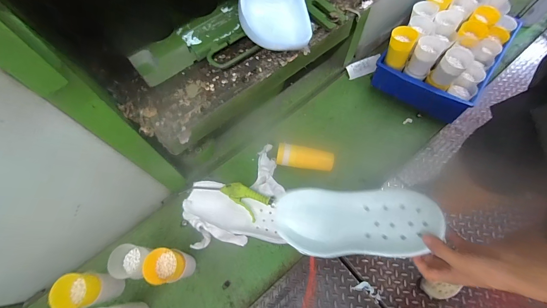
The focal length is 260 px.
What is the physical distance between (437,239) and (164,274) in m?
0.51

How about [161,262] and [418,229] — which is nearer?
[418,229]

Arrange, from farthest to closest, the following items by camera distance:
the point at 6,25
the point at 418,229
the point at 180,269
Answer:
the point at 180,269 → the point at 418,229 → the point at 6,25

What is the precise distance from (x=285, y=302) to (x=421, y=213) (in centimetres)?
72.3

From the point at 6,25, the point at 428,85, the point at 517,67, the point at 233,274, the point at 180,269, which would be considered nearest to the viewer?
the point at 6,25

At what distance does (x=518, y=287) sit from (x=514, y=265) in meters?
0.03

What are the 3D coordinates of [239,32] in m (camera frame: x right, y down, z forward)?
(-0.064, -0.226, 0.494)

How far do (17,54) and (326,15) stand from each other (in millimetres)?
480

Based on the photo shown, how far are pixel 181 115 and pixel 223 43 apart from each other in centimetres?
15.9

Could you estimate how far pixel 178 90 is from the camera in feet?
1.55

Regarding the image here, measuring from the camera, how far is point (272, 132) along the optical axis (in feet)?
2.55

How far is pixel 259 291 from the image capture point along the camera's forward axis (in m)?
0.63

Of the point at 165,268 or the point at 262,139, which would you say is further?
the point at 262,139

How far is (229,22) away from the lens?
1.642ft

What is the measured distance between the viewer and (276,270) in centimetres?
64.9

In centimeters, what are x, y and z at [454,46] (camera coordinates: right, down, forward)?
(47.6, -28.1, 69.3)

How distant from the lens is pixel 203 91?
0.47m

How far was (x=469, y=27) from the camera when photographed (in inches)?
27.78

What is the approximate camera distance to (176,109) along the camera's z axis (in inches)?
18.21

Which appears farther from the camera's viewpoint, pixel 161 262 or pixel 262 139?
pixel 262 139

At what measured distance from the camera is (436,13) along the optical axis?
2.389 ft

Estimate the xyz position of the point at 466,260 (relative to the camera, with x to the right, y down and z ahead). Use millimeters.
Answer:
(270, 149, 369)

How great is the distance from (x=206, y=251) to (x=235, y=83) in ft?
1.40
